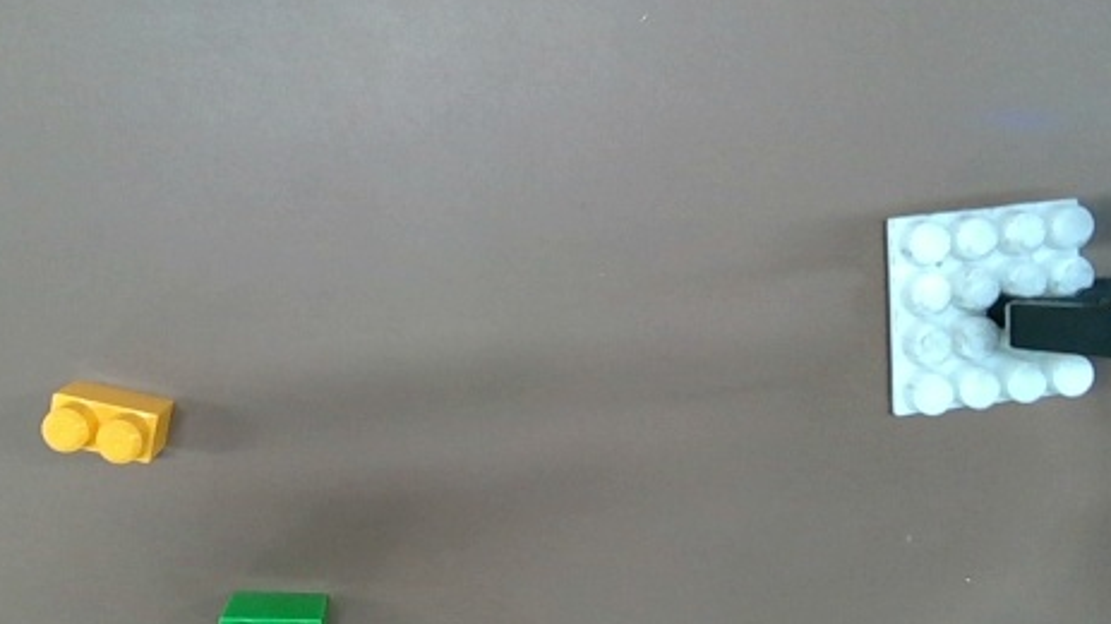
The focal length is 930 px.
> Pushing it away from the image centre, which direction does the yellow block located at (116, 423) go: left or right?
left
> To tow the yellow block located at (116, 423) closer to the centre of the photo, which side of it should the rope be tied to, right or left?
right
